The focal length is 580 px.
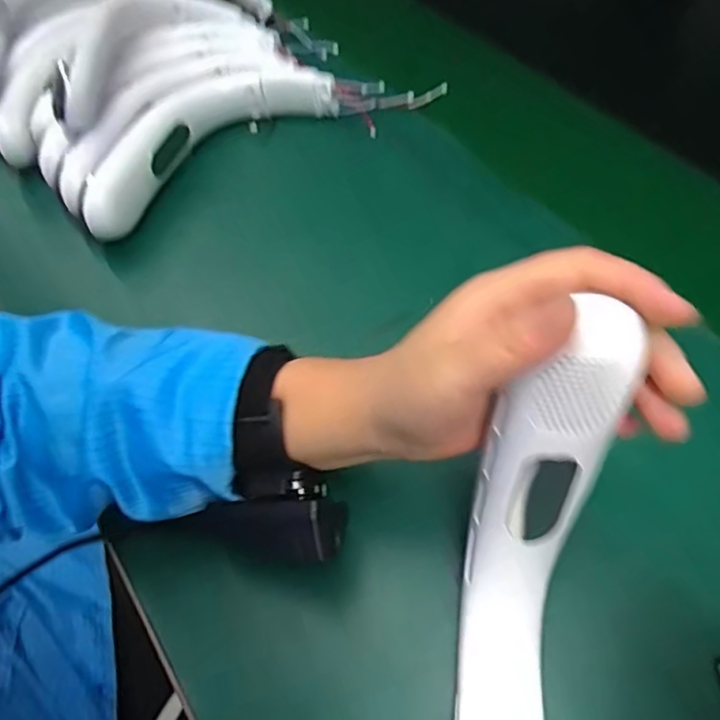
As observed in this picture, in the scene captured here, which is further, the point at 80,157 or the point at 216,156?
the point at 216,156

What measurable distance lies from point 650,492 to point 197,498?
263mm

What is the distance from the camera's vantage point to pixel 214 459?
0.279m

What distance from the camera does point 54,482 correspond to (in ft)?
1.033

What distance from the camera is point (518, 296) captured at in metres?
0.218

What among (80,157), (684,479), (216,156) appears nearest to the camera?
(684,479)

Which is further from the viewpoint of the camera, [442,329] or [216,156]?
[216,156]

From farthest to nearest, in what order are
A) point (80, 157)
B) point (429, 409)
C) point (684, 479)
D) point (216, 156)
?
point (216, 156) > point (80, 157) > point (684, 479) > point (429, 409)

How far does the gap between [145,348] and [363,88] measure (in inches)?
14.49

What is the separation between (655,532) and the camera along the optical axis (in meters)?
0.338

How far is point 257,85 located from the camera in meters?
0.525

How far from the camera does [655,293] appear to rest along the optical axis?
0.679 feet

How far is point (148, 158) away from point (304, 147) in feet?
0.456

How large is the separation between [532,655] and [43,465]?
0.262 metres

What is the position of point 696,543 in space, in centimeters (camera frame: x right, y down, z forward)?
(19.4, 10.5, 32.8)

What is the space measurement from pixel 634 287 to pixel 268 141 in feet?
1.374

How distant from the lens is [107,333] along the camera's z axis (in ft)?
1.019

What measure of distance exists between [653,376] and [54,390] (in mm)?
272

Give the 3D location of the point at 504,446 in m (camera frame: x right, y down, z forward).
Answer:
(0.063, 0.037, 0.250)

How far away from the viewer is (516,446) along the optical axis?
9.70 inches

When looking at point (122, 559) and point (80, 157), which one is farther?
point (80, 157)

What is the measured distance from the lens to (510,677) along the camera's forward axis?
281mm

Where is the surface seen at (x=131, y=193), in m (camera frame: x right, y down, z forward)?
(-0.189, -0.140, 0.493)
